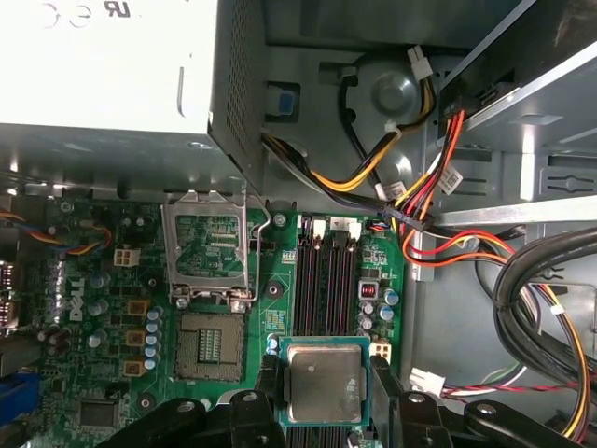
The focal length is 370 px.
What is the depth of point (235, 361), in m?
0.23
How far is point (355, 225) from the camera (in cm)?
21.3
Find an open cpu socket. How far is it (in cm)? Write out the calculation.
Position in the image: (210, 346)
Opposite edges: (177, 345), (243, 348)
Apparent size = √((243 − 177)² + (348 − 345)²) = 66 px
True size ≈ 4.1 cm
Distance = focal length × true size / apparent size = 370 × 4.1 / 66 = 23.0 cm
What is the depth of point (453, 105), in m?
0.19
